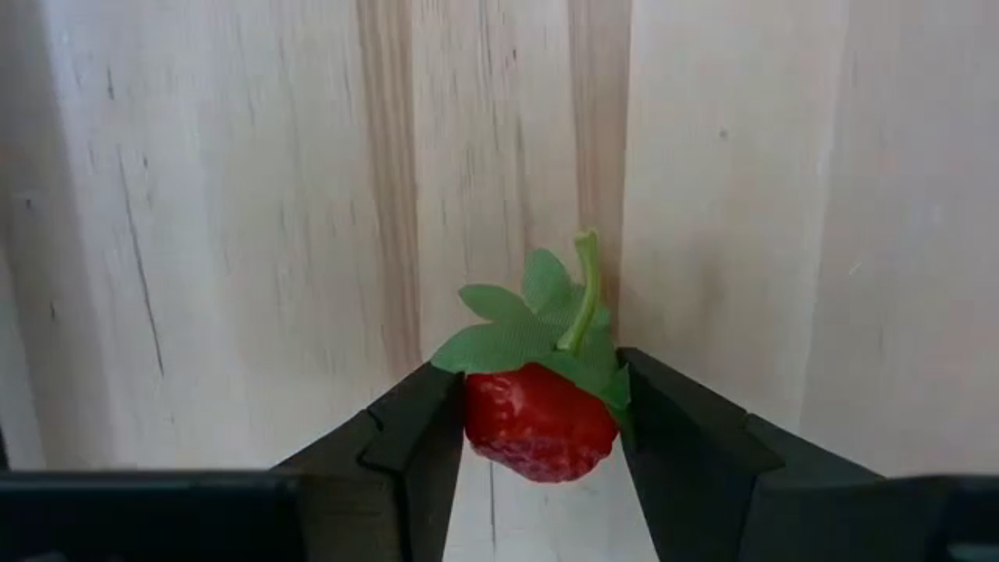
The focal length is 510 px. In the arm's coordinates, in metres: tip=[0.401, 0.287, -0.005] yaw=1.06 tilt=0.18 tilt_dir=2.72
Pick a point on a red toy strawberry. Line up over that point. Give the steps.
Red toy strawberry: at (547, 383)
Going straight down, the gripper lands at: (550, 374)
Offset right in the picture ≈ -0.002 m
Offset up in the picture ≈ 0.005 m
Picture right, in the arm's axes = (cos(yaw), sin(yaw)) = (cos(1.06), sin(1.06)) = (0.489, 0.872)
Picture up, in the arm's axes = (-sin(yaw), cos(yaw)) = (-0.872, 0.489)
Move = offset right * picture right + offset up * picture up = -0.002 * (0.489, 0.872) + 0.005 * (-0.872, 0.489) = (-0.005, 0.001) m
Goal = tip + move = (0.401, 0.287) + (-0.005, 0.001) = (0.396, 0.288) m
Distance to move = sqrt((-0.005)^2 + 0.001^2) = 0.005 m
Lined up before moving (within 0.02 m)? 0.005 < 0.02, so yes
